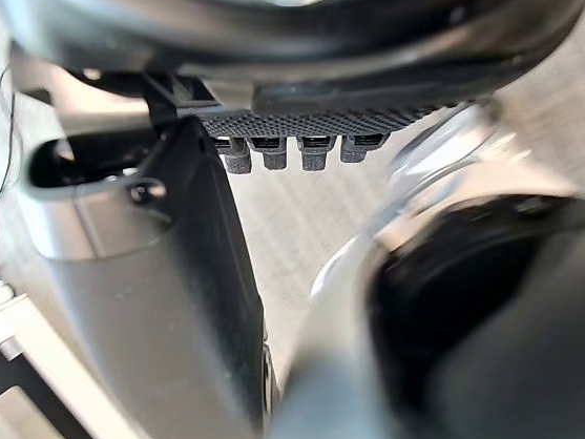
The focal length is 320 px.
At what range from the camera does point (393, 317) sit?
98 millimetres

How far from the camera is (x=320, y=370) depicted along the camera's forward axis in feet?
0.252

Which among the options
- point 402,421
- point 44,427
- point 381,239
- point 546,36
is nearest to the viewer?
point 546,36

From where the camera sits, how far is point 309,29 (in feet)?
0.144

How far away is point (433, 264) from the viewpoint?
0.371 feet

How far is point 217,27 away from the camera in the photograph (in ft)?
0.139

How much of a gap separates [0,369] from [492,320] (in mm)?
1406

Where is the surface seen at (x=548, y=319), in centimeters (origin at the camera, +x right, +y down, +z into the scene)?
(6.3, 2.5, 7.7)

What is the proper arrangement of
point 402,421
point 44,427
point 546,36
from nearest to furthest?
point 546,36 < point 402,421 < point 44,427

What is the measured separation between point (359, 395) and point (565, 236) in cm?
7.7

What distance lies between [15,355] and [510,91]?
1528 millimetres

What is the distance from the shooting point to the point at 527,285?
0.286 feet

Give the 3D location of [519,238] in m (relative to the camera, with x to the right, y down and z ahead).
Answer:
(0.072, 0.006, 0.102)

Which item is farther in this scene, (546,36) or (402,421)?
(402,421)

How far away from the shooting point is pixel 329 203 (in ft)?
2.181

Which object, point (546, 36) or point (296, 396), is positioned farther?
point (296, 396)

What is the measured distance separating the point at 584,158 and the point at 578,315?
599mm

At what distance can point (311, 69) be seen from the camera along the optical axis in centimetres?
4.9

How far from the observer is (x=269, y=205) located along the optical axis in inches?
28.00

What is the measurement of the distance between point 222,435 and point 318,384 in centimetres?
2.5

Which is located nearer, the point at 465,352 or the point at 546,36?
the point at 546,36

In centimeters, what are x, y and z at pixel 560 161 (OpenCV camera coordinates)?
(43.3, -9.4, 51.8)

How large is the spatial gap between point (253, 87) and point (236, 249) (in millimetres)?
29
